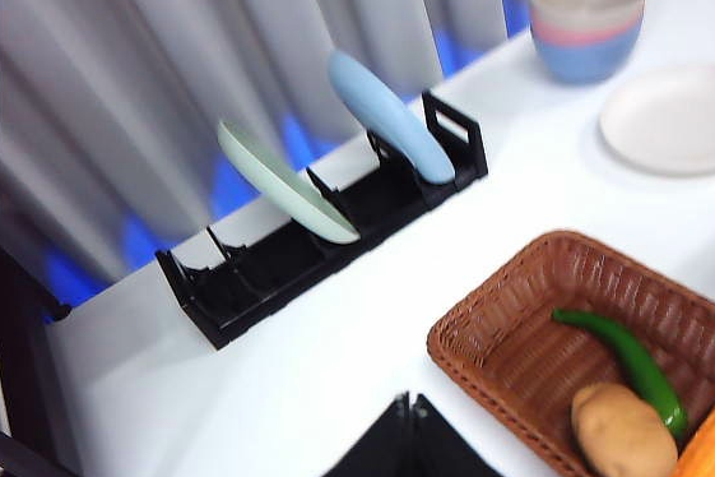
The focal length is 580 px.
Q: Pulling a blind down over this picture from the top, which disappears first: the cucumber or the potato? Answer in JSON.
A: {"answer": "the cucumber"}
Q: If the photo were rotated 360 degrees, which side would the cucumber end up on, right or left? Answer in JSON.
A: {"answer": "right"}
